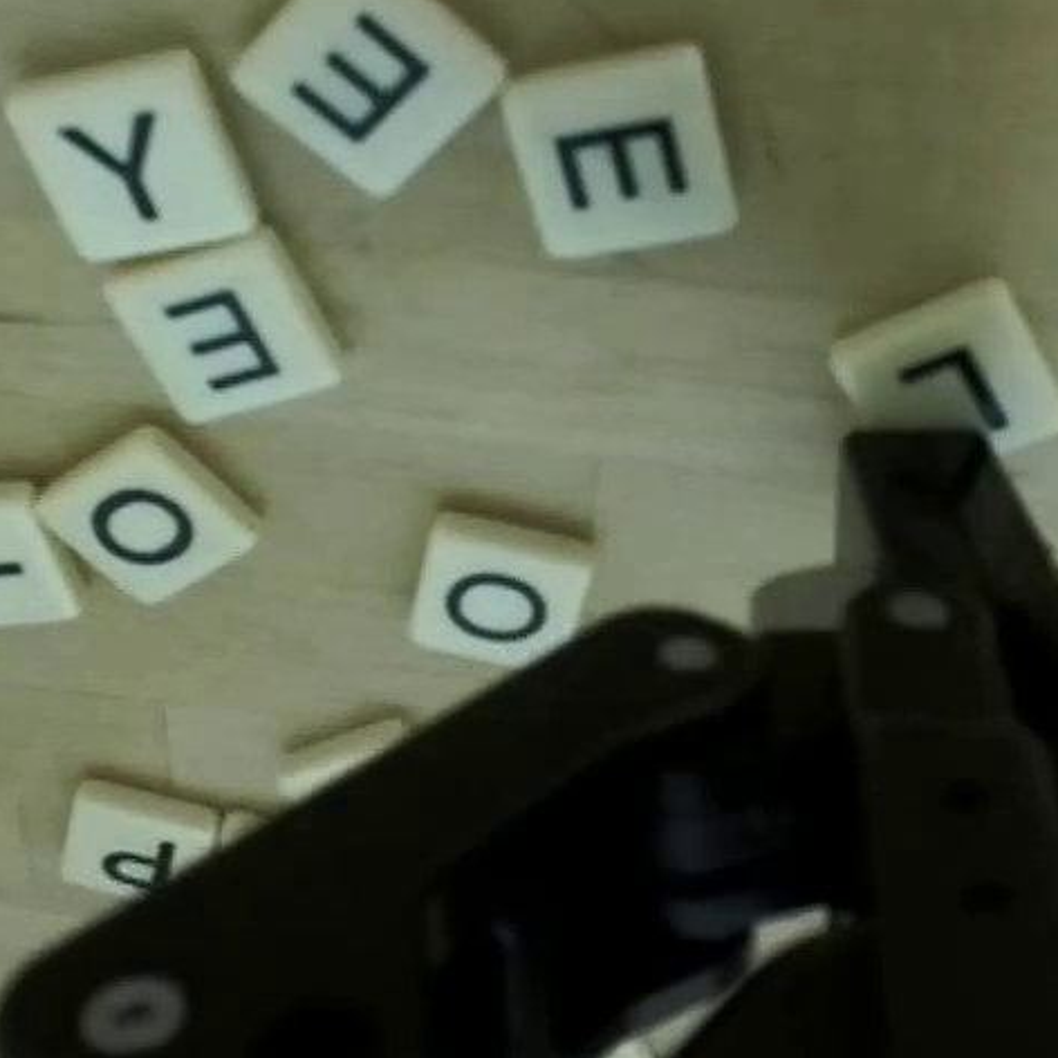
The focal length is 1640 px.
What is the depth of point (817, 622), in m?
0.146
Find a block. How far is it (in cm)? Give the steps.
Position in the image: (364, 66)
Edge pixels: (287, 2), (446, 141)
Span in pixels = √((446 - 287)² + (141 - 2)²) = 211 px
True span ≈ 1.9 cm
Distance from the camera = focal length · true span / span in pixels = 1640 · 1.9 / 211 = 14.8 cm
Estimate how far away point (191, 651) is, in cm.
20.1
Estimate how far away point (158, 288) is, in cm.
16.4
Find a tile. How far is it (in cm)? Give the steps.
Position in the image: (115, 126)
Edge pixels: (94, 67), (169, 250)
Span in pixels = √((169 - 94)² + (250 - 67)²) = 198 px
True span ≈ 1.9 cm
Distance from the camera = focal length · true span / span in pixels = 1640 · 1.9 / 198 = 15.7 cm
